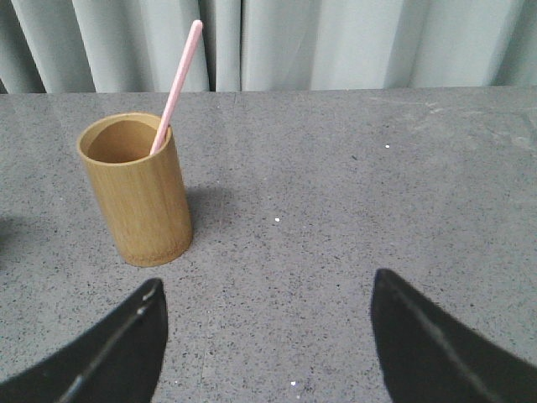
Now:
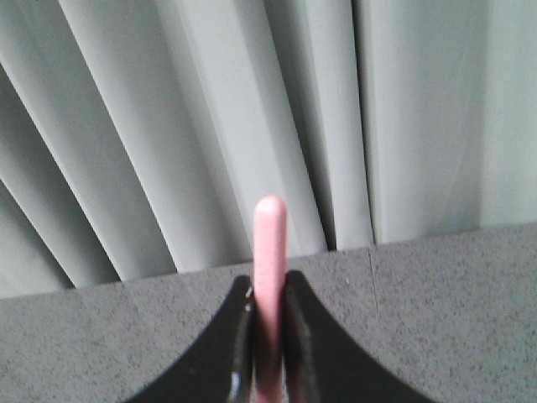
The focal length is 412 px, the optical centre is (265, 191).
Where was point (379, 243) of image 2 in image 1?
[243, 90]
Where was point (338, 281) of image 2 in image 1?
[212, 106]
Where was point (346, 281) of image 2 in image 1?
[218, 107]
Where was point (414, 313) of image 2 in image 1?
[252, 123]
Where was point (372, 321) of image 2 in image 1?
[228, 126]
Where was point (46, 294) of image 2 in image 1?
out of view
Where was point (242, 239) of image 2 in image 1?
[149, 76]
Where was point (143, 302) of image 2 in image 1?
[70, 105]
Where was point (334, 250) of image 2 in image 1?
[213, 91]
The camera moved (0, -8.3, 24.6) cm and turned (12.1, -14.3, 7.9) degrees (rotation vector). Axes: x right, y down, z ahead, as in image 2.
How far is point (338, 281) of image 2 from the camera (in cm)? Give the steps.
Same point in image 1: (212, 106)
Lens distortion: small
With the camera's turn undone = (212, 106) rotated by (-12.1, 14.3, -7.9) degrees = (310, 195)
Disparity in y = 195 − 281 = -86 px
Pixels from centre = 195 − 191 = 4 px
Depth = (focal length × move down − pixels from centre × move ahead) ÷ disparity = (412 × (-8.3) − 4 × 24.6) ÷ (-86) = (-3419.6 − 98.4) ÷ (-86) = -3518 ÷ (-86) = 40.9 cm
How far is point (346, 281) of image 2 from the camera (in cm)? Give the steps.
Same point in image 1: (218, 107)
Lens distortion: small
With the camera's turn undone = (218, 107) rotated by (-12.1, 14.3, -7.9) degrees = (316, 195)
Disparity in y = 195 − 281 = -86 px
Pixels from centre = 195 − 191 = 4 px
Depth = (focal length × move down − pixels from centre × move ahead) ÷ disparity = (412 × (-8.3) − 4 × 24.6) ÷ (-86) = (-3419.6 − 98.4) ÷ (-86) = -3518 ÷ (-86) = 40.9 cm
